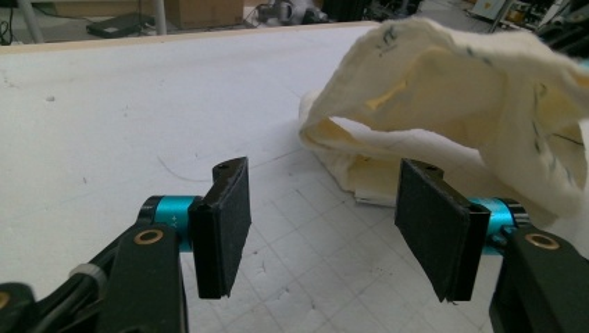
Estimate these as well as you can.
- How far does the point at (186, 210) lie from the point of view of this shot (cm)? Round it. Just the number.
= 8
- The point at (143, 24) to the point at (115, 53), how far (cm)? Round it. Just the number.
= 207
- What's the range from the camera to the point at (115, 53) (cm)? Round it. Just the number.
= 30
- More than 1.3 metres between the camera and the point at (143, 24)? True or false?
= True
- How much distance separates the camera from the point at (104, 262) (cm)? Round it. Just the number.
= 7
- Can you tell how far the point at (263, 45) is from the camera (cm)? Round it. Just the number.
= 39
